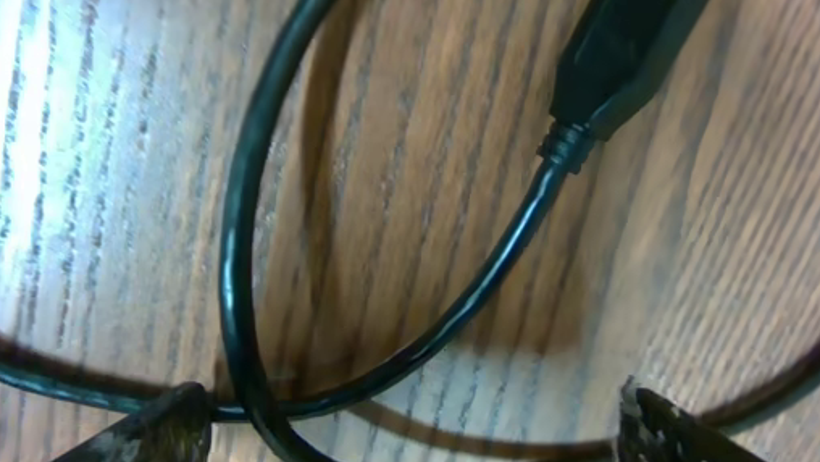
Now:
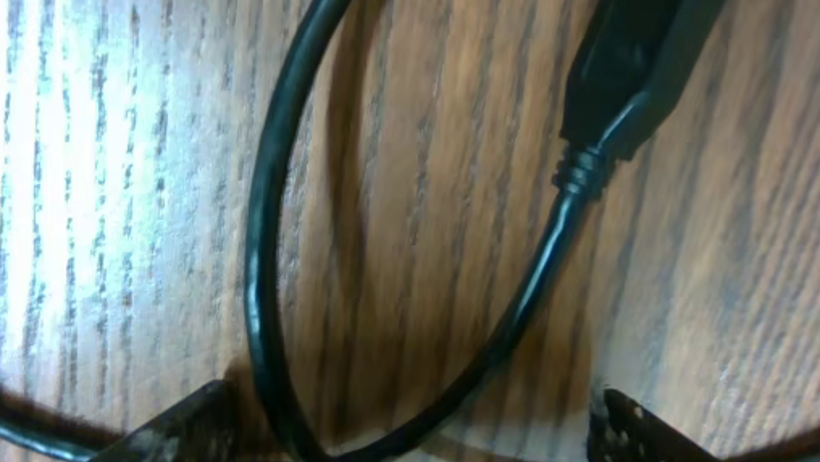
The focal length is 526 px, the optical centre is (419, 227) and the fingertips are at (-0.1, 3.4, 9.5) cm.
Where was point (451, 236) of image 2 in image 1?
[421, 203]
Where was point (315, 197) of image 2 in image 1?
[296, 156]
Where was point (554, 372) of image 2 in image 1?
[503, 337]
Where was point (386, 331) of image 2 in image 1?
[351, 290]
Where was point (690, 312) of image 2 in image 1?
[625, 291]
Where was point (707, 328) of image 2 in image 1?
[639, 307]
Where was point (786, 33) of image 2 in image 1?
[727, 49]
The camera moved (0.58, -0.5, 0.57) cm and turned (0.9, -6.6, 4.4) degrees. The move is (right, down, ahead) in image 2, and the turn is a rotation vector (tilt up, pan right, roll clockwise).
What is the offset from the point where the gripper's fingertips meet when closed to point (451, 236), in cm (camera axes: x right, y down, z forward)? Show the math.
Same point in image 1: (421, 203)
Lens distortion: small
Without the rotation = (421, 203) rotated by (-0.9, 6.6, -4.4) degrees = (480, 209)
Shift in x = 480 - 451 = 29 px
Pixels from centre = 480 - 419 = 61 px
Depth = (focal length · move right - pixels from centre · move ahead) / shift = (526 · 0.58 - 61 · 0.57) / 29 = (305.08 - 34.77) / 29 = 270.31 / 29 = 9.3 cm
Right of the camera = (x - centre x) · depth / focal length = (451 - 419) · 9.3 / 526 = 0.6 cm
Down from the camera = (y - centre y) · depth / focal length = (236 - 227) · 9.3 / 526 = 0.2 cm
Offset = (right, down, depth) - fingertips = (0.6, 0.2, 9.3) - (-0.1, 3.4, 9.5) = (0.7, -3.2, -0.2) cm
Between the fingers? no
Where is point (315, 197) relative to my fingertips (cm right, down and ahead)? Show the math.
Same point in image 1: (296, 156)
Lens distortion: small
Without the rotation = (296, 156) rotated by (-0.9, 6.6, -4.4) degrees = (354, 173)
Shift in x = 354 - 315 = 39 px
Pixels from centre = 354 - 419 = -65 px
Depth = (focal length · move right - pixels from centre · move ahead) / shift = (526 · 0.58 - (-65) · 0.57) / 39 = (305.08 - (-37.05)) / 39 = 342.13 / 39 = 8.8 cm
Right of the camera = (x - centre x) · depth / focal length = (315 - 419) · 8.8 / 526 = -1.7 cm
Down from the camera = (y - centre y) · depth / focal length = (197 - 227) · 8.8 / 526 = -0.5 cm
Offset = (right, down, depth) - fingertips = (-1.7, -0.5, 8.8) - (-0.1, 3.4, 9.5) = (-1.6, -3.9, -0.7) cm
Between the fingers? no
